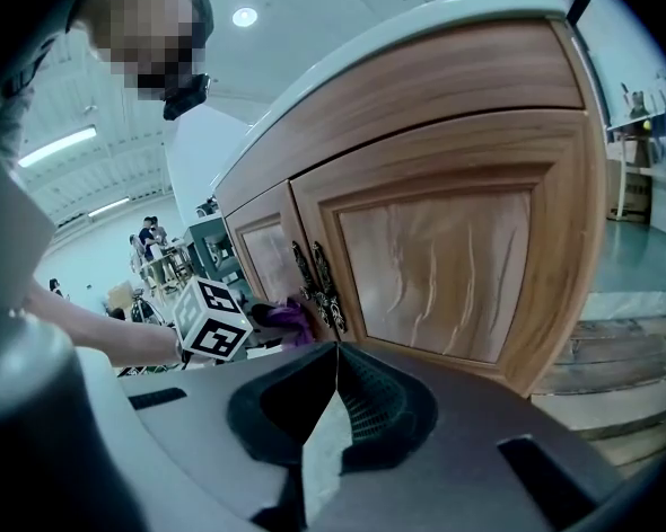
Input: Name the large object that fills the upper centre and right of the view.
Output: It is a wooden cabinet with two doors.
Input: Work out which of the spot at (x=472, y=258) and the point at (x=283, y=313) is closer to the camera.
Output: The spot at (x=472, y=258).
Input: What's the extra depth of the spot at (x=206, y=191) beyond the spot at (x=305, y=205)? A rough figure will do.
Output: 2363 mm.
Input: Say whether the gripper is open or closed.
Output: The gripper looks closed.
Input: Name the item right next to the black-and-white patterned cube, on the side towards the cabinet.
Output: A purple item
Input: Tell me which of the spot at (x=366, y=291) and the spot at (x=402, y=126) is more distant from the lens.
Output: The spot at (x=366, y=291).
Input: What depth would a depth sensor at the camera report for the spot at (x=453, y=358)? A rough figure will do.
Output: 162 mm.
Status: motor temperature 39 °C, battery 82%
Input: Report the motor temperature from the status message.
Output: 39 °C
